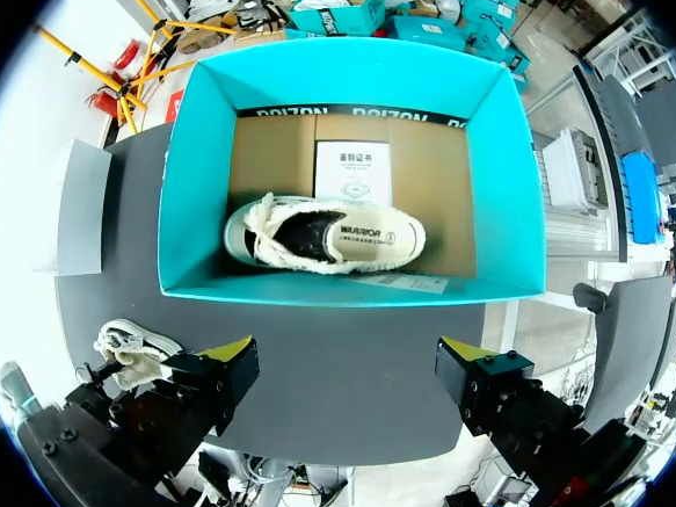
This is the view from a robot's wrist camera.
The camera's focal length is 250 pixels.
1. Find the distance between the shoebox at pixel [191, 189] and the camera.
Around 0.25 m.
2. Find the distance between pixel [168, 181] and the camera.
Around 0.21 m.
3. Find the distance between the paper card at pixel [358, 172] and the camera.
Around 0.35 m.
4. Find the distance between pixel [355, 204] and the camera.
Around 0.30 m.
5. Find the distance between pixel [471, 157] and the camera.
Around 0.33 m.
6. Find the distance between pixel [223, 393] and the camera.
Around 0.07 m.
